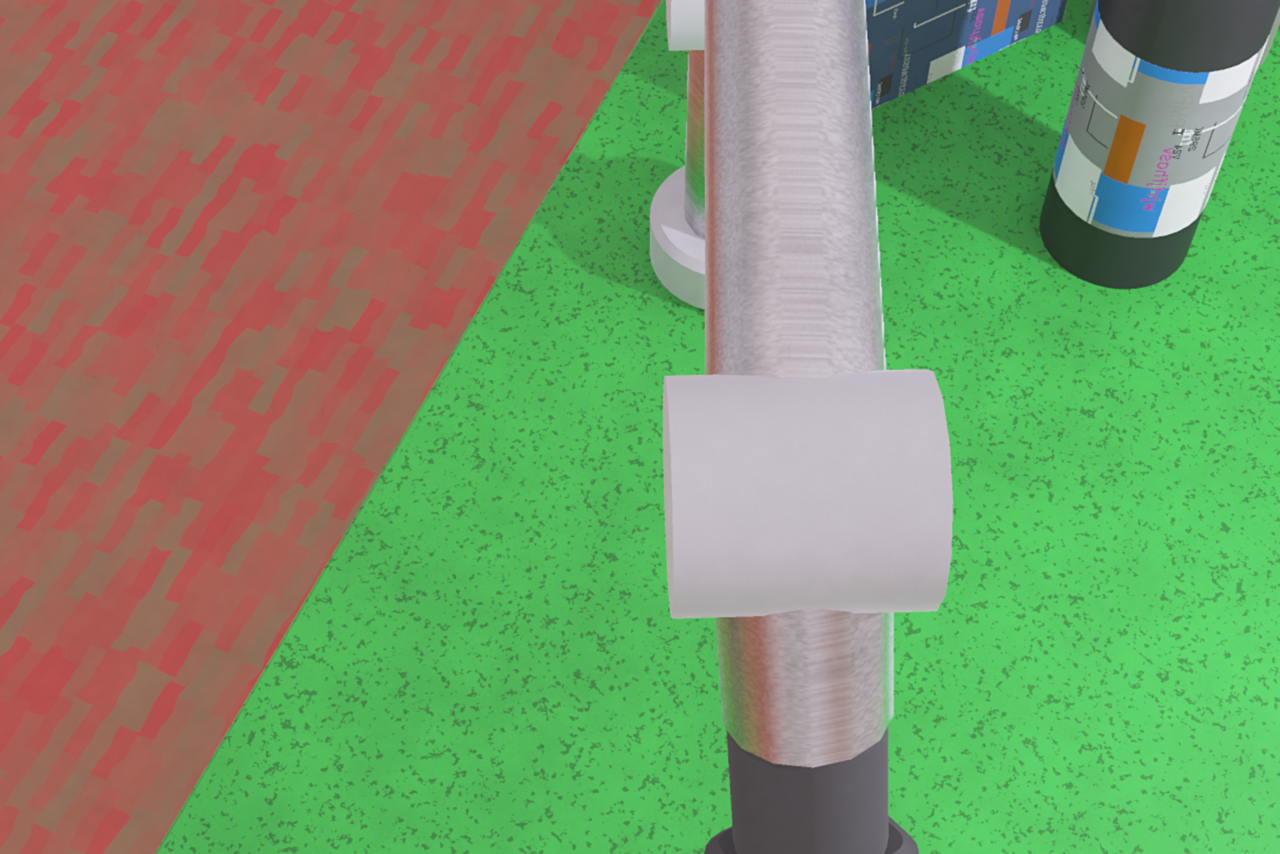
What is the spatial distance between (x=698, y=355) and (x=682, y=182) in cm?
8.8

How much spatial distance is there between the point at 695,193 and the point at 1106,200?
0.639 ft

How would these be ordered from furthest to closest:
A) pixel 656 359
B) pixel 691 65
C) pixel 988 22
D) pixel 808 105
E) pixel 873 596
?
1. pixel 988 22
2. pixel 656 359
3. pixel 691 65
4. pixel 808 105
5. pixel 873 596

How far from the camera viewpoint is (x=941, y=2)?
3.191 feet

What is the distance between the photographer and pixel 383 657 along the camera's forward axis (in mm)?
826

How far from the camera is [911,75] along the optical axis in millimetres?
1007

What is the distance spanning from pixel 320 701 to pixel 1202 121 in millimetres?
466

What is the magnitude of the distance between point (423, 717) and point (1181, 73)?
429 millimetres

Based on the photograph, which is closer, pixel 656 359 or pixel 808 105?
pixel 808 105

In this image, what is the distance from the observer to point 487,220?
2117 mm

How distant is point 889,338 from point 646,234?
136 millimetres

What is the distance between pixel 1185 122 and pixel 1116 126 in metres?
0.031

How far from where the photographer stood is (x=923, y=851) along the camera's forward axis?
776 millimetres

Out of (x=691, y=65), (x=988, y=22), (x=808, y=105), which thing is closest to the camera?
(x=808, y=105)

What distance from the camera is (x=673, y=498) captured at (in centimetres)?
43.7

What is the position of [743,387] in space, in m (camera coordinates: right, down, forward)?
(0.025, -0.009, 0.454)

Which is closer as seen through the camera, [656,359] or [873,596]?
[873,596]

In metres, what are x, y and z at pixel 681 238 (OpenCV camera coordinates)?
(0.020, -0.091, 0.915)

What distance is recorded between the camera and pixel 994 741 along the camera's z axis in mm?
804

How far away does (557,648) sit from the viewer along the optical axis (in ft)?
2.719

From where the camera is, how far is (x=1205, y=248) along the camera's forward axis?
3.140ft

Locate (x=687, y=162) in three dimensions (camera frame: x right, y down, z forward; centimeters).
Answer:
(2.2, -12.4, 88.7)
